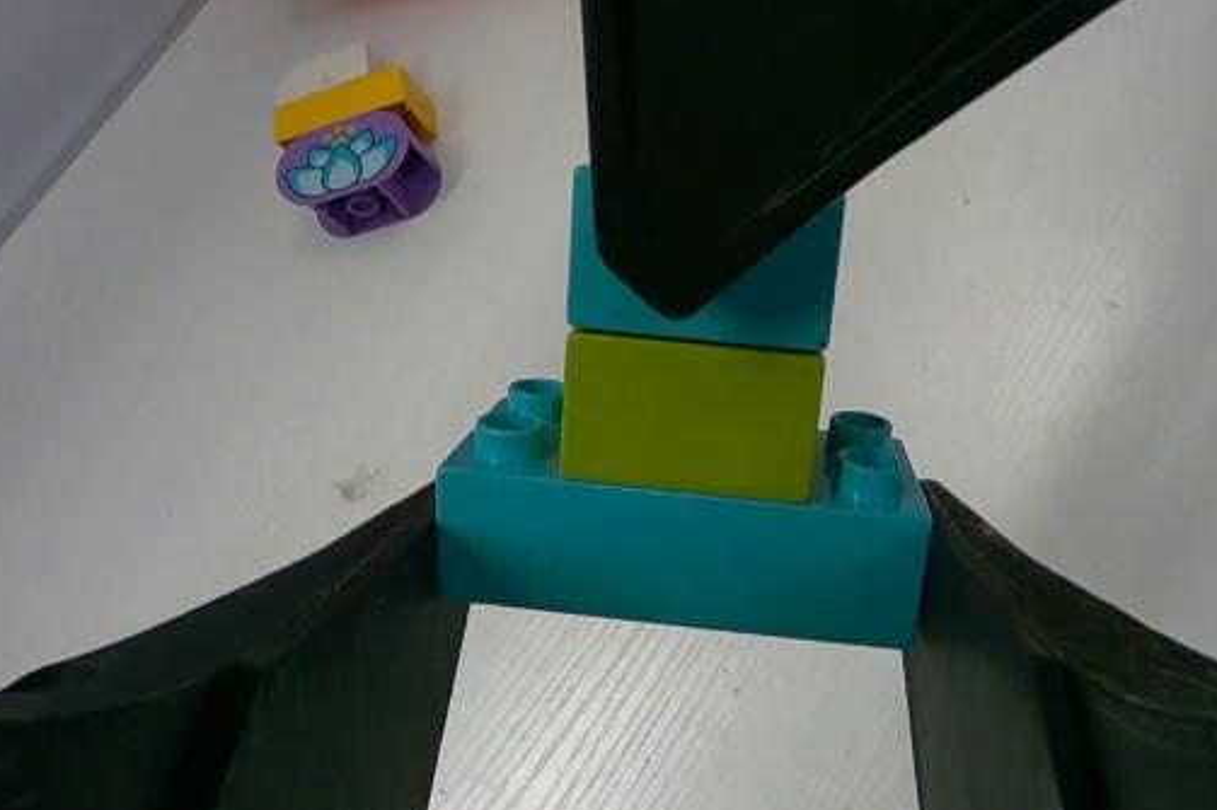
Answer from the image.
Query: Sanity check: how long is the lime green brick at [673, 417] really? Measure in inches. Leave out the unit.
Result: 1.2
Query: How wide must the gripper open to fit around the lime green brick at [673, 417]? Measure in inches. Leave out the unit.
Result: 0.7
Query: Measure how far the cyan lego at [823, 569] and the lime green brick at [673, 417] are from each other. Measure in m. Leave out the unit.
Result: 0.027
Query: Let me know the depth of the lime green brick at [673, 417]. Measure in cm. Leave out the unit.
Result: 11.4
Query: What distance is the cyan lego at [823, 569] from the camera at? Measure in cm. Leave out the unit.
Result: 11.9
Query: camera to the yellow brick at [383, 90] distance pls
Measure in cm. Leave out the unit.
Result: 41.0
